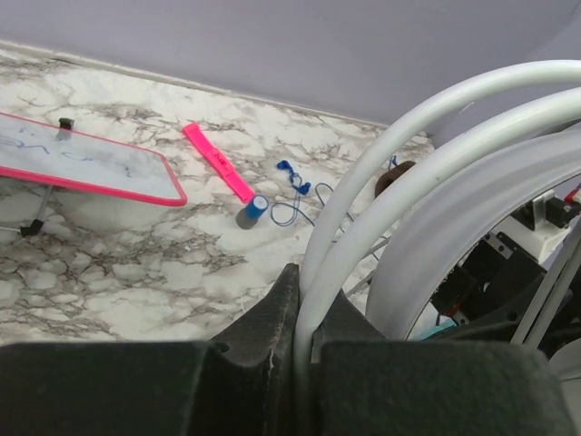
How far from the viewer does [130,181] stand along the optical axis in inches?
14.38

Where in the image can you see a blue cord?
(305,189)

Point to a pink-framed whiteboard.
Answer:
(60, 158)

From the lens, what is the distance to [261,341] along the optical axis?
0.078 meters

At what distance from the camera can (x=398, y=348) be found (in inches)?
1.31

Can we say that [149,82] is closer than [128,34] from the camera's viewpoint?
No

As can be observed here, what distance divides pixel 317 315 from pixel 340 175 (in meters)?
0.716

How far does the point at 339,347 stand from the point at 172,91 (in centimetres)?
73.3

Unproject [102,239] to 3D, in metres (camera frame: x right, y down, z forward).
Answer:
(-0.245, 0.028, 0.541)

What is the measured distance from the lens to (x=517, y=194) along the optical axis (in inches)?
3.75

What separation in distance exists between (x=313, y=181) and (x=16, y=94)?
46.5cm

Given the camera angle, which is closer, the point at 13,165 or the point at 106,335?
the point at 13,165

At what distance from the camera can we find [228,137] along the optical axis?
709 millimetres

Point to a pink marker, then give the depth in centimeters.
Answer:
(219,168), 66.1 centimeters

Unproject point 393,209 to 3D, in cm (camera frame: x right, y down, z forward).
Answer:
(2.4, -0.2, 8.9)

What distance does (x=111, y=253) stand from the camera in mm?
537

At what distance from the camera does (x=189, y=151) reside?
25.99 inches

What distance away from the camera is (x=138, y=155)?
0.529 metres

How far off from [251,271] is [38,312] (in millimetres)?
269

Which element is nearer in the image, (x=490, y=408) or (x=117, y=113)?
(x=490, y=408)
